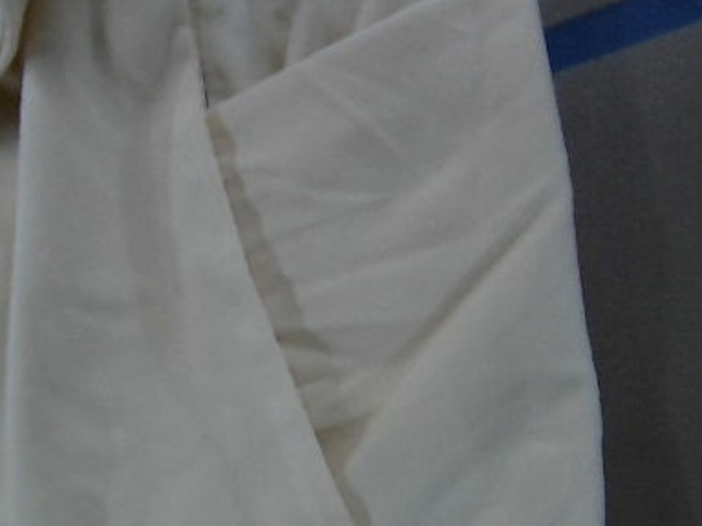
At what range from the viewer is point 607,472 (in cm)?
18.1

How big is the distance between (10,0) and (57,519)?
0.113 metres

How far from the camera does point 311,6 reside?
0.590 feet

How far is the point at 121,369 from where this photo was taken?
184mm

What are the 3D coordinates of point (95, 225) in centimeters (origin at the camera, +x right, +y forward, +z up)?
(-5.6, 18.3, 0.8)

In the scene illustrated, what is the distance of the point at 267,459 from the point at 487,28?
0.330ft

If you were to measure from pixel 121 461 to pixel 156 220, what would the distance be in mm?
54

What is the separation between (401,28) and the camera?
17.2cm

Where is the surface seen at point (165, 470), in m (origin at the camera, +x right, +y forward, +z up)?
(-0.041, 0.183, -0.046)

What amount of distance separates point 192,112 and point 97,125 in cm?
2.1

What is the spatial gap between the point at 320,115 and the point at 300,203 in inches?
0.73

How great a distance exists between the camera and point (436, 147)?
0.571ft

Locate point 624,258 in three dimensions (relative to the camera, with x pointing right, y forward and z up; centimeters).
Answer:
(5.8, 18.2, 0.1)

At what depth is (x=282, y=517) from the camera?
17.9 centimetres

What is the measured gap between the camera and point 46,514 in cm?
18.2

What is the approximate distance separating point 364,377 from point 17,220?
84 mm

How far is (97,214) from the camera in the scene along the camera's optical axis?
183 millimetres

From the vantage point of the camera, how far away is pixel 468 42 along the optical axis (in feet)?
0.565
